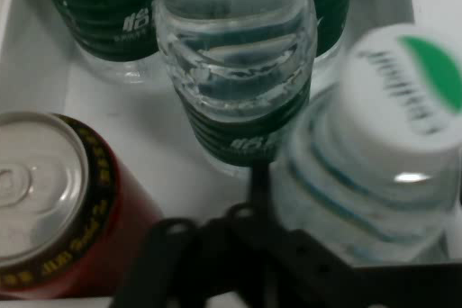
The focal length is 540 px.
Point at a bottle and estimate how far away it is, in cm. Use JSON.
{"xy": [237, 16], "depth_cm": 16.8}
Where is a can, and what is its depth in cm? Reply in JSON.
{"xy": [75, 216], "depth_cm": 17.8}
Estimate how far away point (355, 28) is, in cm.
33.7
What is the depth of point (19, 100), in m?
0.26
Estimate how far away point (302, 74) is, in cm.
20.1
